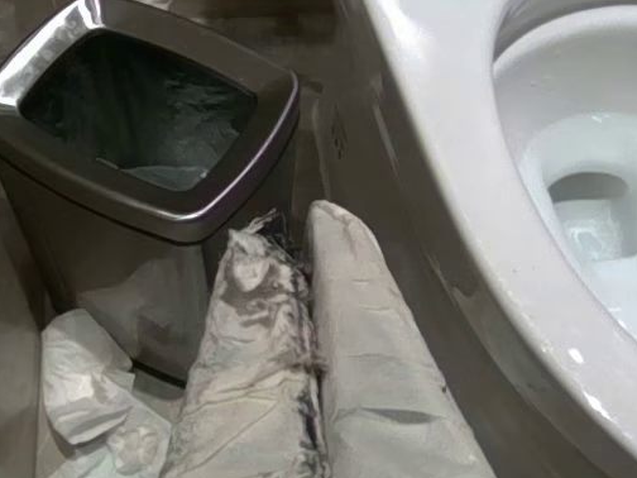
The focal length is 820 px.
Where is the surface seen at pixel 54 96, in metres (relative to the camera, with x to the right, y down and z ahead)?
(-0.223, -0.120, 0.678)

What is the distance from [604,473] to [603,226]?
29.8cm

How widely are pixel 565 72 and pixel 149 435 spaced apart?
461mm

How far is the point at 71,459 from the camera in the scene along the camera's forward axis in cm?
72.9

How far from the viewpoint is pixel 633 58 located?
60.5cm

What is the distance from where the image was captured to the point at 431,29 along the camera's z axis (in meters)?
0.511

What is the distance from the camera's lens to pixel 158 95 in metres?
0.712

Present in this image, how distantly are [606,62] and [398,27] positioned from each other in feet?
0.567

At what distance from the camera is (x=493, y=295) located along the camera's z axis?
16.29 inches

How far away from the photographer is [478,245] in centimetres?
42.5

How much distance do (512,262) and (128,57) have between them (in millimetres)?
413

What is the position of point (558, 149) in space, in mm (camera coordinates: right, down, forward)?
(169, -63, 616)

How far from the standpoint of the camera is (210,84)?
68.1 centimetres

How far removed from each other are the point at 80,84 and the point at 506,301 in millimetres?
448

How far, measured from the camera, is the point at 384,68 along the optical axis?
19.88 inches

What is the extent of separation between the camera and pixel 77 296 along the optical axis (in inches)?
29.68

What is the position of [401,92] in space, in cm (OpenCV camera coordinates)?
(4.6, -8.3, 48.6)
